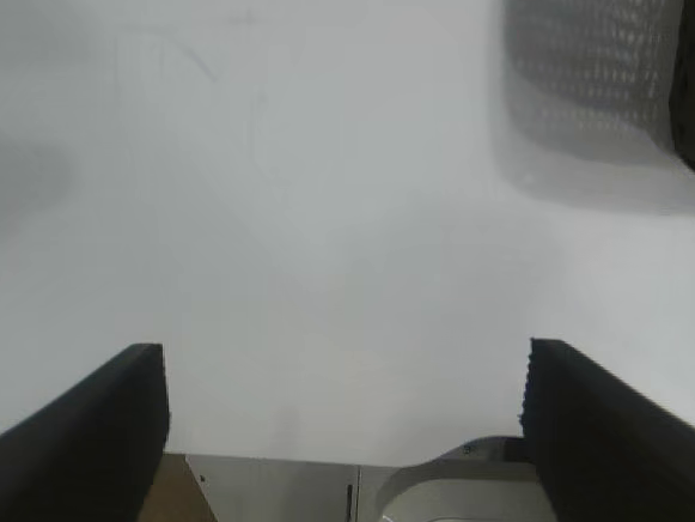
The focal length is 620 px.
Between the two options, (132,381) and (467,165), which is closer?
(132,381)

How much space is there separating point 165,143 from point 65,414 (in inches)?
10.93

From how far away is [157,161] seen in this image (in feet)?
1.14

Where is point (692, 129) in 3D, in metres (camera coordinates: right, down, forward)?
(0.181, -0.069, 0.323)

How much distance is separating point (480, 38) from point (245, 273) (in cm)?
18.9

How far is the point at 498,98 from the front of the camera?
35.1cm

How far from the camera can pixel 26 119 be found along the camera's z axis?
0.34m

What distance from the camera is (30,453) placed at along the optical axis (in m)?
0.08

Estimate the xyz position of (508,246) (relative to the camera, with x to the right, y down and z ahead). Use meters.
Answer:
(0.095, -0.009, 0.361)

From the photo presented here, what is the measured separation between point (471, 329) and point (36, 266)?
0.825 feet

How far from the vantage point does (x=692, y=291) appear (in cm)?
36.9

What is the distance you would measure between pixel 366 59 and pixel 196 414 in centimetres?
22.7

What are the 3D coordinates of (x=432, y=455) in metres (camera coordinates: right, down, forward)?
(0.051, 0.117, 0.376)

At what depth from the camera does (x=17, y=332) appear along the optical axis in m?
0.35

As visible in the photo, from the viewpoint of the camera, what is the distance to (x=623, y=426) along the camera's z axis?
0.09m

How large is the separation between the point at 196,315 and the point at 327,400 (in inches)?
3.58

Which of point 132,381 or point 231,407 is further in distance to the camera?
point 231,407

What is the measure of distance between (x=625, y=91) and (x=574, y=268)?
0.11 meters

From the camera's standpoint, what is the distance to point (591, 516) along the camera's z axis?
3.93 inches

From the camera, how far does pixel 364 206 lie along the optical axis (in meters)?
0.35

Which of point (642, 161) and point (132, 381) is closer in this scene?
point (132, 381)
